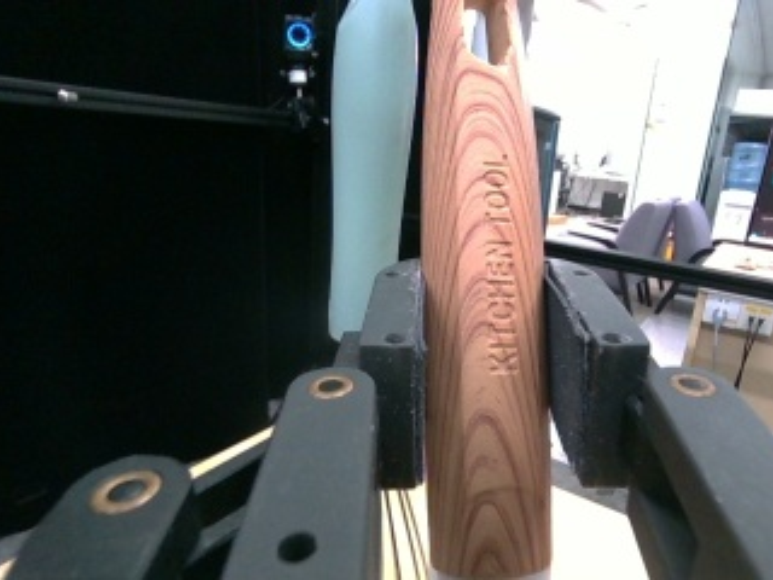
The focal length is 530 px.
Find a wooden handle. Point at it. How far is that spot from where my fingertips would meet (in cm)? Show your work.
Where the fingertips would meet: at (494, 320), depth ≈ 11.2 cm
Wooden handle: at (486, 438), depth ≈ 8.8 cm
Forward = object depth - fingertip depth = 8.8 - 11.2 = -2.4 cm
Right of the fingertips ≈ -0.3 cm
Down from the fingertips ≈ 1.9 cm
Total distance = √(forward² + right² + down²) = √((-2.4)² + (-0.3)² + 1.9²) = 3.1 cm
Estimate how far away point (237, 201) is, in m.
1.28
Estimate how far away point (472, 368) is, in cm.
9.0
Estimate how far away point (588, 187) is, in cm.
483.9
